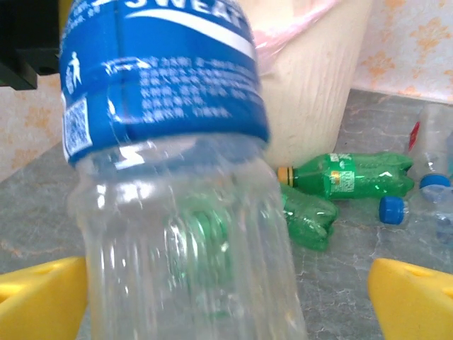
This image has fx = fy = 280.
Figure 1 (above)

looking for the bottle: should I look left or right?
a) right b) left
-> a)
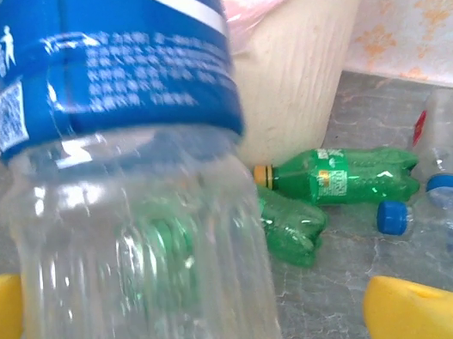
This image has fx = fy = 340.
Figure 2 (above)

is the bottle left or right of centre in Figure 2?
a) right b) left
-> a)
